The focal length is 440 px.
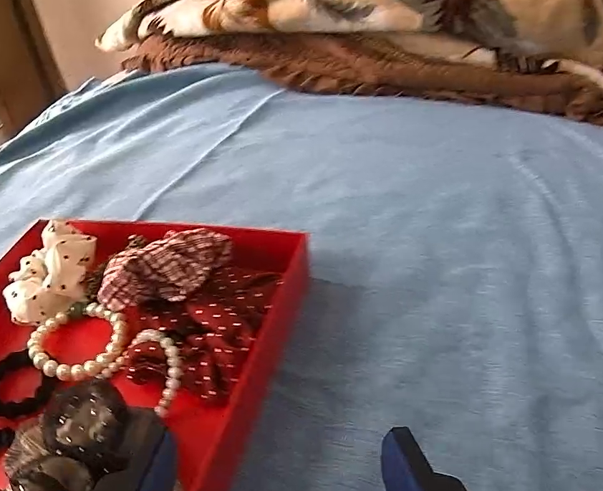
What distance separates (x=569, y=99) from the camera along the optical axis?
0.463m

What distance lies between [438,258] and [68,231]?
10.12 inches

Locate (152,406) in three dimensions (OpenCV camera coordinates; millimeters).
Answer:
(-79, 84, 213)

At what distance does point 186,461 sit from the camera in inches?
7.39

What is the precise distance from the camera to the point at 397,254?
294 mm

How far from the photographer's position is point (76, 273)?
26.7 cm

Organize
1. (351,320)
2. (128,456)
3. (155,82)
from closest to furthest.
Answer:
(128,456)
(351,320)
(155,82)

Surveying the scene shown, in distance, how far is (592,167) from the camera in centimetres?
36.3

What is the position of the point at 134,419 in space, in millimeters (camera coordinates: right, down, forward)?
(-72, 74, 169)

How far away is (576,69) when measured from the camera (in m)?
0.442

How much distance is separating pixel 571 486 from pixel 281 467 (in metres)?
0.140

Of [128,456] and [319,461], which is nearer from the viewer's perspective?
[128,456]

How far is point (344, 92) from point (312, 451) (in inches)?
19.10

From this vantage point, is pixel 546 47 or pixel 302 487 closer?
pixel 302 487

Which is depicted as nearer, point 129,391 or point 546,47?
point 129,391

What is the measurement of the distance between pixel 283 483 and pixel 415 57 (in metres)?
0.514

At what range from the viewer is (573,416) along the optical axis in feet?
0.592

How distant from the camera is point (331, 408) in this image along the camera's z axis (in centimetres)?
20.7

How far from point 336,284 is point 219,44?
1.754 feet

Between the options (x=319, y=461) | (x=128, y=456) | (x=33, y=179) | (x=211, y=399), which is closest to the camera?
(x=128, y=456)

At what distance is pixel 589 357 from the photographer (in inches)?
8.15

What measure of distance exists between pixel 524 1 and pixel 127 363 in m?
0.530

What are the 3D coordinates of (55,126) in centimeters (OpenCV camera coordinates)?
(-38.2, -20.4, 60.3)
